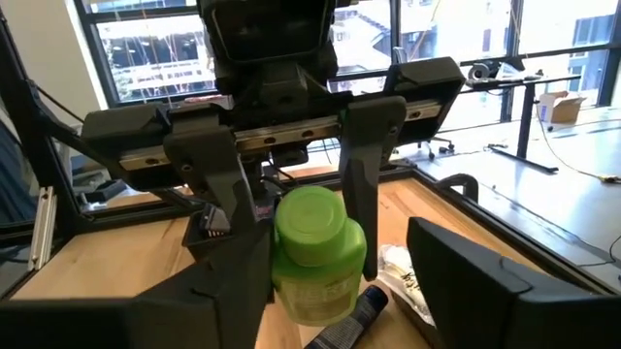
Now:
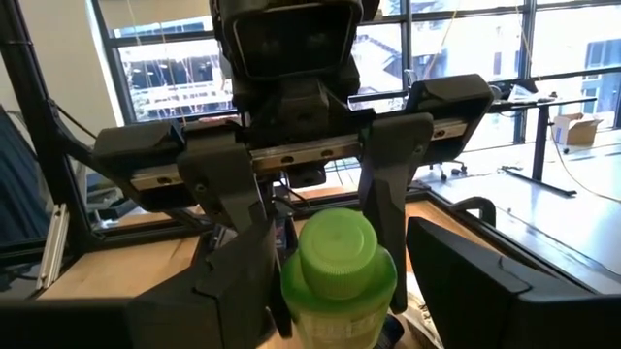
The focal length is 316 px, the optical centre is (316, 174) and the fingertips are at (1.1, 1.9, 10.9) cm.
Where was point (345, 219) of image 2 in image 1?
[317, 195]
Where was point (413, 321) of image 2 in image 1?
[396, 290]
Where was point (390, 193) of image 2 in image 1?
[364, 171]
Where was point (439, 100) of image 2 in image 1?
[412, 83]
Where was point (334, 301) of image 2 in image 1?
[309, 269]
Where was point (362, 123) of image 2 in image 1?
[341, 105]
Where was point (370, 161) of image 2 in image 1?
[347, 141]
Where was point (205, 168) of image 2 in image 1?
[190, 149]
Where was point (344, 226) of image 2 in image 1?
[316, 201]
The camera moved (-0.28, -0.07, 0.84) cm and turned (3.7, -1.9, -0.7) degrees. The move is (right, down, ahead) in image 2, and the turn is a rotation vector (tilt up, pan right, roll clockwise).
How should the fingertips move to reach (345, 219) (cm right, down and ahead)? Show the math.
Match in image 1: (317, 195)
Lens distortion: small, but the parallax is too slight for a reliable depth
Depth by eye ≈ 9.5 cm
Right of the camera = (x - centre x) · depth / focal length = (345 - 316) · 9.5 / 316 = 0.9 cm
Down from the camera = (y - centre y) · depth / focal length = (219 - 174) · 9.5 / 316 = 1.4 cm
Offset = (right, down, depth) - fingertips = (0.9, 1.4, 9.5) - (1.1, 1.9, 10.9) = (-0.2, -0.5, -1.4) cm
If I closed now, would that point be between the fingertips? yes
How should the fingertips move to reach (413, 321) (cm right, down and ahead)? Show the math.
Match in image 1: (396, 290)
Lens distortion: small
Corrected for the turn = (396, 290) rotated by (-3.7, 1.9, 0.7) degrees = (408, 316)
Disparity in x = 408 - 413 = -5 px, too small to triangulate
Depth by eye ≈ 27.6 cm
Right of the camera ≈ 8.6 cm
Down from the camera ≈ 13.0 cm
Offset = (right, down, depth) - fingertips = (8.6, 13.0, 27.6) - (1.1, 1.9, 10.9) = (7.5, 11.1, 16.7) cm
If I closed now, would that point be between the fingertips? no
